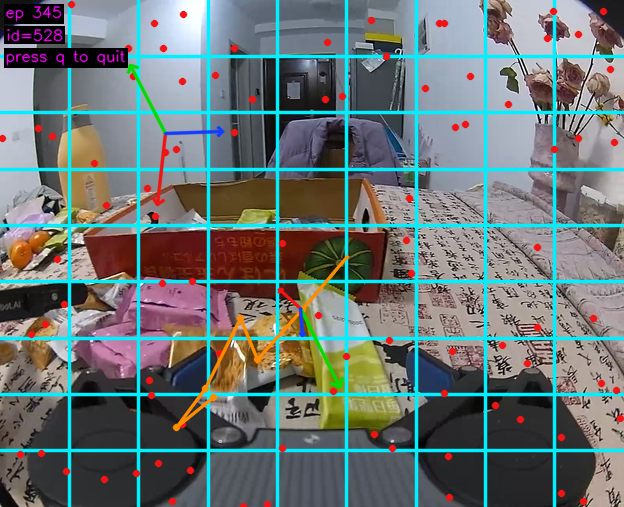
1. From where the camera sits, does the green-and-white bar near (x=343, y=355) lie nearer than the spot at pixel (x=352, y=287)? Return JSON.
{"value": true}
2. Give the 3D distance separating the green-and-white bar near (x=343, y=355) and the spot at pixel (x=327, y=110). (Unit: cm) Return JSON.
{"value_cm": 478.7}
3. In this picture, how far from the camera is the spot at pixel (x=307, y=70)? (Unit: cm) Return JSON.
{"value_cm": 371.5}
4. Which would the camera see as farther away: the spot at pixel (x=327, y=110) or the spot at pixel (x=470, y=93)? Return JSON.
{"value": "spot at pixel (x=327, y=110)"}
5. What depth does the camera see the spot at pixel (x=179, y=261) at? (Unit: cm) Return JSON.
{"value_cm": 25.4}
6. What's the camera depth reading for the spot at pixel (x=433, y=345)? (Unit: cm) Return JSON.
{"value_cm": 21.2}
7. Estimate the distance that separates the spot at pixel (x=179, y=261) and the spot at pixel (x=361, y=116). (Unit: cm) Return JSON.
{"value_cm": 299.3}
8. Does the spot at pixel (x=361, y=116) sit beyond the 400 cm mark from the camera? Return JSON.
{"value": false}
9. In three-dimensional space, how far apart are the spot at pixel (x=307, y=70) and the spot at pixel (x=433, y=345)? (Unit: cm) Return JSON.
{"value_cm": 488.6}
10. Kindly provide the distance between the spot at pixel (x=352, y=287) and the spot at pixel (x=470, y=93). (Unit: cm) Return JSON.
{"value_cm": 144.4}
